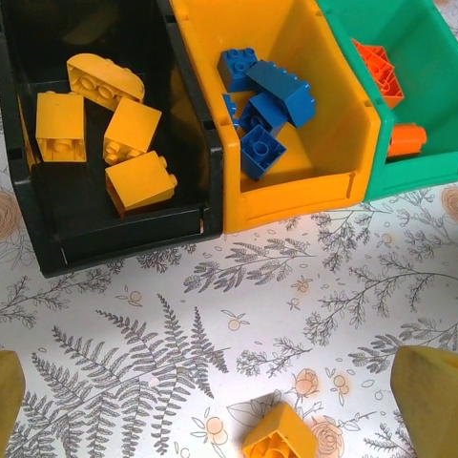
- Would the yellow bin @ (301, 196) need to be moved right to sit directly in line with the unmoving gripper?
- nope
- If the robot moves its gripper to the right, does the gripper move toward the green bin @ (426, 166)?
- yep
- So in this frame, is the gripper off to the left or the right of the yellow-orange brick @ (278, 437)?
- left
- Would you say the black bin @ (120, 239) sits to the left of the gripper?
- yep
